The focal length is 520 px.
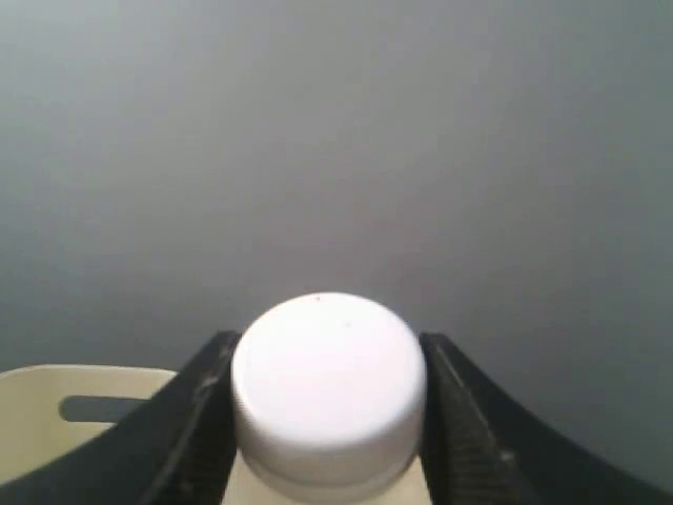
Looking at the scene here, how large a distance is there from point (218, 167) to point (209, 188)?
0.025 meters

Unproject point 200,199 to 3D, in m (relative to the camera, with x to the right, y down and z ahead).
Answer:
(-0.145, -0.033, 0.560)

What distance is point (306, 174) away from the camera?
0.548 m

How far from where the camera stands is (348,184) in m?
0.549

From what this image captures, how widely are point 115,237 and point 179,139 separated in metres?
0.133

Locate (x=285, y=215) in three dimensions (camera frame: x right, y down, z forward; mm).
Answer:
(-53, -16, 560)

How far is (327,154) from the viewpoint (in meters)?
0.542

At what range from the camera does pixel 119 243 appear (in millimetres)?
576

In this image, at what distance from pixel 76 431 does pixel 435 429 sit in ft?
1.425

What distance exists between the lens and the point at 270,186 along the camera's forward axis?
55.3 centimetres

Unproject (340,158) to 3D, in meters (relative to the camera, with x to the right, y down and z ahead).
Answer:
(0.006, -0.076, 0.543)

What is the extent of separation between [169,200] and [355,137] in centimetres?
21.1

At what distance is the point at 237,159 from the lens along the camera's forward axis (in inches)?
21.54

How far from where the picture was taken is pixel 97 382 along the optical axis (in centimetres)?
43.7

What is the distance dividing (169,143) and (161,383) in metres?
0.246

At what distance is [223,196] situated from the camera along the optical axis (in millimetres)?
558

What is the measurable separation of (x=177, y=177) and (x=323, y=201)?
158mm

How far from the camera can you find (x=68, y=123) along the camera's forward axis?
0.546 meters
